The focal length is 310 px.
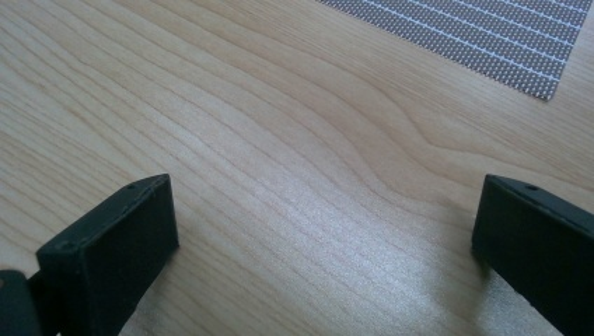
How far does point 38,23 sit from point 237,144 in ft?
0.392

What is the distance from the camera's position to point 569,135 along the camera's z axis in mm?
114

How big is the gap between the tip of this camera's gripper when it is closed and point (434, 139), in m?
0.046

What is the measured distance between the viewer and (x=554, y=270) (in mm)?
62

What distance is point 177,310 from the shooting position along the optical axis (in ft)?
0.286

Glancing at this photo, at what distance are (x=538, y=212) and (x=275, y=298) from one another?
6.9cm

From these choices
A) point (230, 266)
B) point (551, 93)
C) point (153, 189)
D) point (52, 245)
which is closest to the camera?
point (52, 245)

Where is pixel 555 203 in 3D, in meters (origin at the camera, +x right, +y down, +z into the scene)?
(0.056, 0.008, 0.065)

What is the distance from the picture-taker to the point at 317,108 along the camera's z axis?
11.9 cm

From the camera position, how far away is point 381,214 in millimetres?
100

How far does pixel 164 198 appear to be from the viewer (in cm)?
7.7

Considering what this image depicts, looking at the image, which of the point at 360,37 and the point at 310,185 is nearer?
the point at 310,185

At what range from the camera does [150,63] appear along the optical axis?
0.130 meters

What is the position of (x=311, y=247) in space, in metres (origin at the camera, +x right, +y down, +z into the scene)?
(0.005, 0.025, 0.096)

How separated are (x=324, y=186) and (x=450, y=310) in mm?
52

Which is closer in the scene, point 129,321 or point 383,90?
point 129,321

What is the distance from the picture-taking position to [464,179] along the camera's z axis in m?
0.106

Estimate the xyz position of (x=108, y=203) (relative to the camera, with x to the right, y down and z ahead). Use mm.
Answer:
(-41, 8, 66)

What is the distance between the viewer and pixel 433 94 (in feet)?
0.401

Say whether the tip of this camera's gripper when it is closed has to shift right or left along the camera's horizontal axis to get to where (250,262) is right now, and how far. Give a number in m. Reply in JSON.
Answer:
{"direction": "left", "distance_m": 0.023}

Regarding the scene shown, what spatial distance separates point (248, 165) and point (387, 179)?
49 millimetres

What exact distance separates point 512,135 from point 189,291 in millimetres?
125

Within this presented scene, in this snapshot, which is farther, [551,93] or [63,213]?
[551,93]

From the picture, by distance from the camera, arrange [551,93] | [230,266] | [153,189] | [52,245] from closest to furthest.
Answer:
[52,245] < [153,189] < [230,266] < [551,93]

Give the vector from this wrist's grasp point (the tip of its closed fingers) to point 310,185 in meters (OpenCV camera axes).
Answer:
(-0.004, 0.000, -0.007)

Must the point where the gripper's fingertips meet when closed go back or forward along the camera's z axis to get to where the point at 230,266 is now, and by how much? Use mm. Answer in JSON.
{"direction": "back", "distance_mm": 19}

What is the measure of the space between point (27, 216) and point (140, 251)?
2.48 inches
